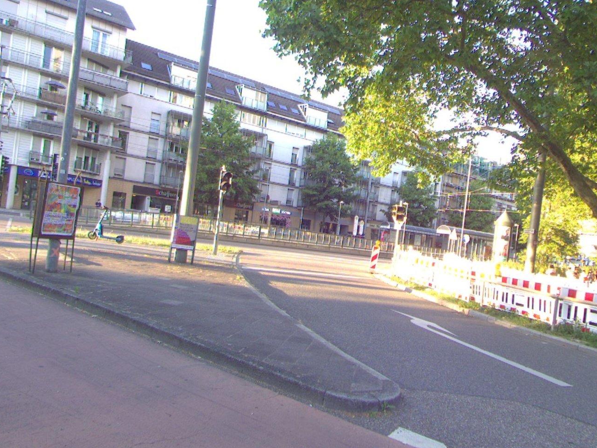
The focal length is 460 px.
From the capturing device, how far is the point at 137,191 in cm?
5336

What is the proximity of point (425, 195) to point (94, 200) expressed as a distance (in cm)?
4413

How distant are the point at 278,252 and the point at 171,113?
32434 millimetres

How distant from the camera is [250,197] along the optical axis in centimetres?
5425

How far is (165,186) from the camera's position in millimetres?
53605

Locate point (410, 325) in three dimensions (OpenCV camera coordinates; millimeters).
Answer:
(2159, 1874, 8548)

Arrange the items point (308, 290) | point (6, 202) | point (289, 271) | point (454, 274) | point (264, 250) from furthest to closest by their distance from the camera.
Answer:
point (6, 202) → point (264, 250) → point (289, 271) → point (454, 274) → point (308, 290)

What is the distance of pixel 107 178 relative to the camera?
48.4 m

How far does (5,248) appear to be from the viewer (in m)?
11.0

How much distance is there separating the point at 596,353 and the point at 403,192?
62209 millimetres

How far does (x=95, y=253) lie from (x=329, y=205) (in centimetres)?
4638

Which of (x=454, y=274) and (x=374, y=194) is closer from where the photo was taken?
(x=454, y=274)

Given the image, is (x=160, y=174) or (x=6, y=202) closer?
(x=6, y=202)

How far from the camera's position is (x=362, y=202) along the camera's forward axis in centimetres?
6923

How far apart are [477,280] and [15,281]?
11.0 metres

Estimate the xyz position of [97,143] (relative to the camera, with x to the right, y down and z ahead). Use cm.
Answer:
(-2066, -797, 5003)

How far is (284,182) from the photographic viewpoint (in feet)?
205

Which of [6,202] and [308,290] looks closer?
[308,290]

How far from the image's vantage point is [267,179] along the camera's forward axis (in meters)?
61.3

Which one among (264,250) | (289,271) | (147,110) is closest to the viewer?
(289,271)

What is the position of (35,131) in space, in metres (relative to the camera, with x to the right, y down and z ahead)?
(-23.82, -8.09, 44.70)

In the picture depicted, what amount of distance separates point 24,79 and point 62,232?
1712 inches

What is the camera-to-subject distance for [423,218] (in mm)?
65834
